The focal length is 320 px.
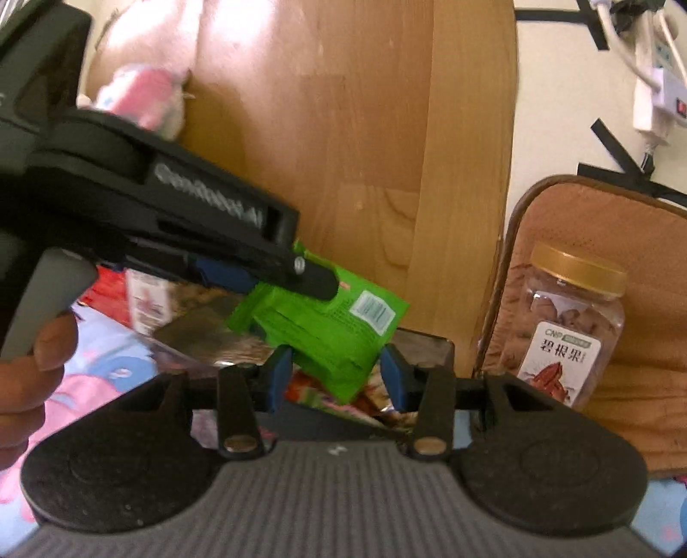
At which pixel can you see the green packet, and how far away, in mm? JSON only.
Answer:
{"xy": [326, 326], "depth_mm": 152}

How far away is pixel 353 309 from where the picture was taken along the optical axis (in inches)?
6.49

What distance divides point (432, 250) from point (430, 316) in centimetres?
7.3

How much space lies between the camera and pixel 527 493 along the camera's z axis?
3.8cm

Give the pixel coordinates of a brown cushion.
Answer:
(622,266)

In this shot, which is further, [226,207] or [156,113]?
[156,113]

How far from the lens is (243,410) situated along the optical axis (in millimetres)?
69

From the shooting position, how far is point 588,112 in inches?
8.11

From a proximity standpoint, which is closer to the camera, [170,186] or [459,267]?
[170,186]

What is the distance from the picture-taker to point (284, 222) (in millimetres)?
91

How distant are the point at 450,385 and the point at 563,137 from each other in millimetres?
287

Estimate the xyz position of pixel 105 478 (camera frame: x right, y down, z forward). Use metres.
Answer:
(-0.041, 0.036, 0.037)

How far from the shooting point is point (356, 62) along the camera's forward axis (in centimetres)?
27.2

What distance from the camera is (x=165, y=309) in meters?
0.277

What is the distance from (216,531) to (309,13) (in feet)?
1.327

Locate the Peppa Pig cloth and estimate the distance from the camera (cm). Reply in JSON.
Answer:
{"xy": [98, 368], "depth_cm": 24.7}

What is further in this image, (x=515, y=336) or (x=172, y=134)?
(x=172, y=134)

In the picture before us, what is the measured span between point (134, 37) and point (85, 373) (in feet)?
1.742

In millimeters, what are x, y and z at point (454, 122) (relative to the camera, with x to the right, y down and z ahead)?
(112, -146, 263)

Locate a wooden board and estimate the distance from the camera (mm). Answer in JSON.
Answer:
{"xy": [365, 128], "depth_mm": 295}

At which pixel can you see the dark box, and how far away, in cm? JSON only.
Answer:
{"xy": [429, 348], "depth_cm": 23.3}

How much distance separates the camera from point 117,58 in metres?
0.373
